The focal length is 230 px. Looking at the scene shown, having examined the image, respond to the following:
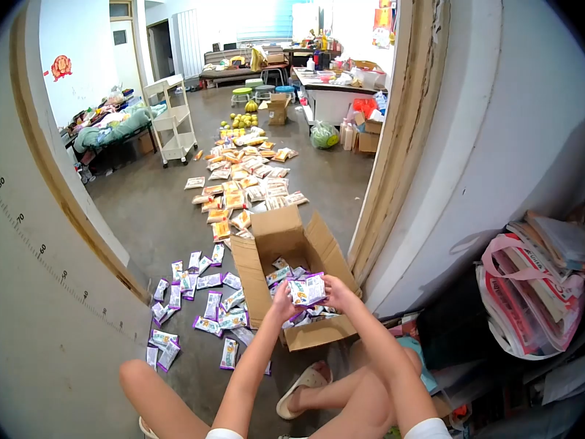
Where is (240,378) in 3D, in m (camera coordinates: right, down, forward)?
(-0.089, 0.273, 0.313)

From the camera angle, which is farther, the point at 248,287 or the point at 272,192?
the point at 272,192

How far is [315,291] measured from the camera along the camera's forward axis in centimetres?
57.0

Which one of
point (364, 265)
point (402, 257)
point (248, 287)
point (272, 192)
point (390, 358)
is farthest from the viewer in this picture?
point (272, 192)

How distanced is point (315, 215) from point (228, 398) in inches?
25.67

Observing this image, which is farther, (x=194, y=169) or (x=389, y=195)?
(x=194, y=169)

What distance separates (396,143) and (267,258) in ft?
2.315

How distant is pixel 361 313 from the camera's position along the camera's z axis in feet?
1.372

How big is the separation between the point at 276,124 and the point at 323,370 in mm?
2008

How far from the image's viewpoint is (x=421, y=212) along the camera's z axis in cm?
33.2

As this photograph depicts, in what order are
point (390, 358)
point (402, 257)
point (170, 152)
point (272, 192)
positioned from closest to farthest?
point (390, 358), point (402, 257), point (272, 192), point (170, 152)

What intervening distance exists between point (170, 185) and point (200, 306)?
3.187 feet

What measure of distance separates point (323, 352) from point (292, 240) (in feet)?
1.471

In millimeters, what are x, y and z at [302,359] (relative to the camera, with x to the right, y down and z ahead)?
(40, 520, 729)

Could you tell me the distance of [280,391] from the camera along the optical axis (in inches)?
23.23

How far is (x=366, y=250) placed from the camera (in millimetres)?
522

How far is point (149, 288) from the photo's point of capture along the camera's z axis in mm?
831

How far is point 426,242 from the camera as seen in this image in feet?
1.056

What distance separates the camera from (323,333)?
542 mm

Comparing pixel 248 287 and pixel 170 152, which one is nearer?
pixel 248 287

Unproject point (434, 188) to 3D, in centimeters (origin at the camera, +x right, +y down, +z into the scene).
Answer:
(21.5, -4.9, 29.2)

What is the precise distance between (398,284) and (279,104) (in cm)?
201.9

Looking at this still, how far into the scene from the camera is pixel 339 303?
19.06 inches
